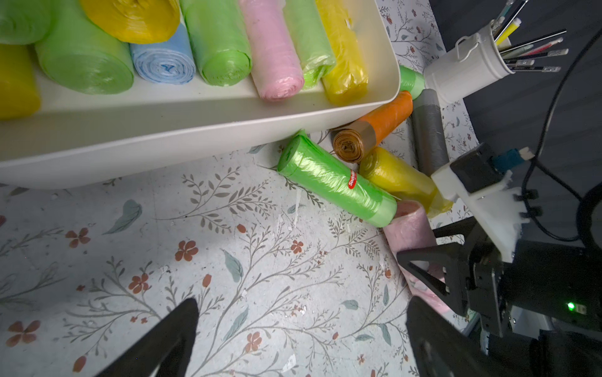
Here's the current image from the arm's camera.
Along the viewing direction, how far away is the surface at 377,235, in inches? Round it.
11 inches
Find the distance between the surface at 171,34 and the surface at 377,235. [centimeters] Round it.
29 centimeters
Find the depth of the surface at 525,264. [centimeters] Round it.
17 centimeters
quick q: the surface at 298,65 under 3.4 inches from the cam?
no
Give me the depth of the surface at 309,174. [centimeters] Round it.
21 centimeters
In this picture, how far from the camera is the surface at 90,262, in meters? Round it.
0.15 meters
